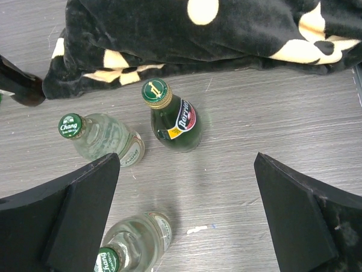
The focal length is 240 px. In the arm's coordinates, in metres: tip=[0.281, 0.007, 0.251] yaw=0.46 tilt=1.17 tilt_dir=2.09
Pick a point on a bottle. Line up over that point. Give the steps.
Bottle: pixel (175, 121)
Where the gripper would land: (208, 184)
Error right in the picture ~ -0.028 m
Error up in the picture ~ 0.061 m
Picture right, in the arm's axes = (cos(yaw), sin(yaw)) = (cos(0.46), sin(0.46)) = (0.896, 0.444)
Picture up, in the arm's axes = (-sin(yaw), cos(yaw)) = (-0.444, 0.896)
Move = error right * picture right + error up * picture up = -0.028 * (0.896, 0.444) + 0.061 * (-0.444, 0.896) = (-0.052, 0.042) m
New position = tip + move = (0.281, 0.007) + (-0.052, 0.042) = (0.229, 0.049) m
Length of the move = sqrt((-0.052)**2 + 0.042**2) = 0.067 m
Lined up before moving (within 0.02 m)? 0.067 >= 0.02, so no
